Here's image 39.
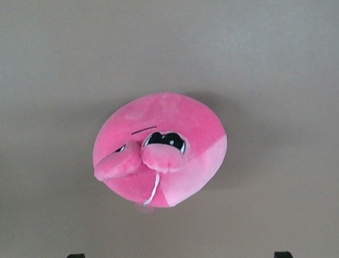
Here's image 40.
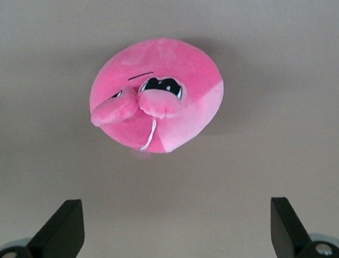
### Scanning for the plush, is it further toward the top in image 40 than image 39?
yes

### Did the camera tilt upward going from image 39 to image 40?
no

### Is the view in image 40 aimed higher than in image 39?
no

